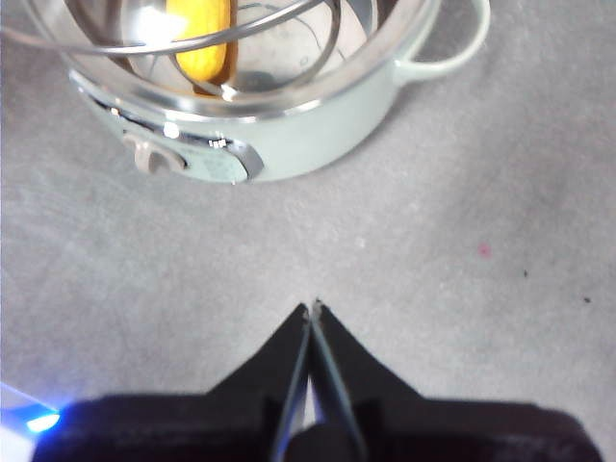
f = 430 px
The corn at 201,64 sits 28.1 centimeters from the camera.
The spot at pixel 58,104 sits 36.1 centimeters from the camera.
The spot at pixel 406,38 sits 23.7 centimeters from the camera.
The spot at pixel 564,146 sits 36.5 centimeters from the camera.
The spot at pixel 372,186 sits 35.9 centimeters from the camera.
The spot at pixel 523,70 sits 37.4 centimeters from the camera.
